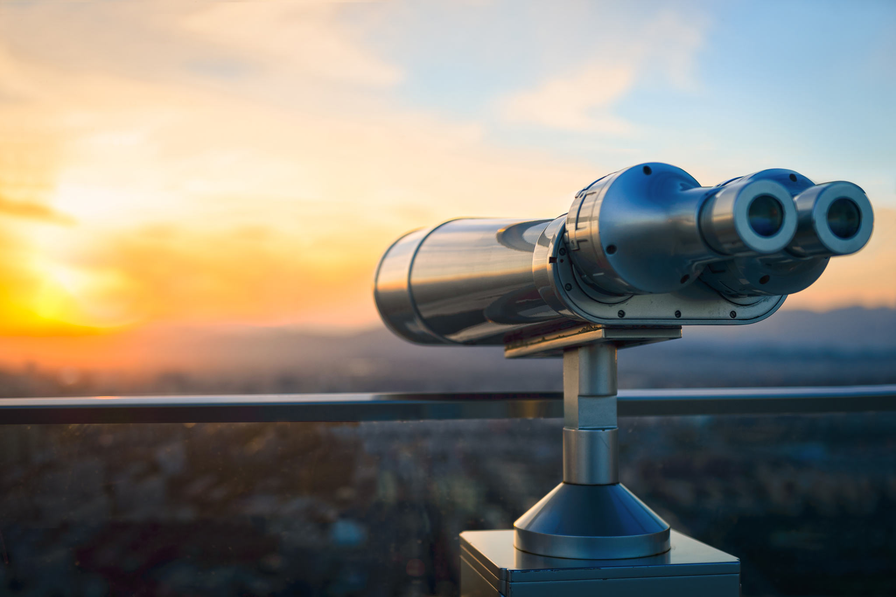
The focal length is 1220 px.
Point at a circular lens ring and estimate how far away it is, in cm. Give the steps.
Location: (763, 216)
Opposite edges: (754, 180), (774, 253)
Apparent size = √((774 - 754)² + (253 - 180)²) = 76 px
True size ≈ 5.0 cm
Depth = focal length × true size / apparent size = 1220 × 5.0 / 76 = 80.3 cm
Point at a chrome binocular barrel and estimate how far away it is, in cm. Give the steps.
Location: (622, 256)
Opposite edges: (375, 295), (873, 217)
Apparent size = √((873 - 375)² + (295 - 217)²) = 504 px
True size ≈ 36.9 cm
Depth = focal length × true size / apparent size = 1220 × 36.9 / 504 = 89.3 cm
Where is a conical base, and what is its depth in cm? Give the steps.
Location: (590, 525)
Opposite edges: (513, 523), (667, 526)
Apparent size = √((667 - 513)² + (526 - 523)²) = 154 px
True size ≈ 13.0 cm
Depth = focal length × true size / apparent size = 1220 × 13.0 / 154 = 103.0 cm
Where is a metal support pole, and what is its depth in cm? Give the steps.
Location: (590, 474)
Opposite edges: (590, 342), (592, 559)
Apparent size = √((592 - 590)² + (559 - 342)²) = 217 px
True size ≈ 18.5 cm
Depth = focal length × true size / apparent size = 1220 × 18.5 / 217 = 104.0 cm
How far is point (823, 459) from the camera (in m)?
1.469
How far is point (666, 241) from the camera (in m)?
0.865
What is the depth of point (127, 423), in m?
1.316
